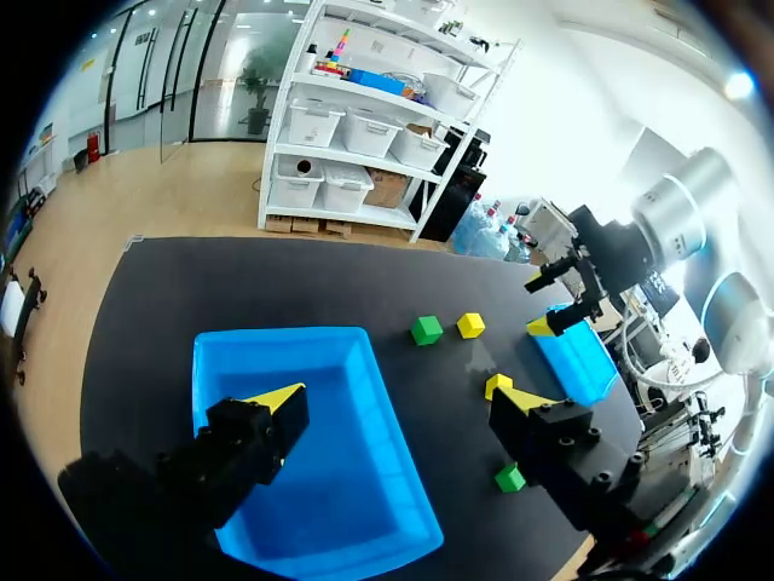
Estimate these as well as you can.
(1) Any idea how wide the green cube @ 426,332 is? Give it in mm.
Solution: 41 mm
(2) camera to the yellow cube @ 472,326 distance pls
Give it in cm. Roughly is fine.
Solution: 39 cm
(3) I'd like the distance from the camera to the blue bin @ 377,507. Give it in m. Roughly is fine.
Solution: 0.19 m
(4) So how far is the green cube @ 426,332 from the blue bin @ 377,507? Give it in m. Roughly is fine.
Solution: 0.23 m
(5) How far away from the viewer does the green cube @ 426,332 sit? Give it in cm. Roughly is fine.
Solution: 34 cm
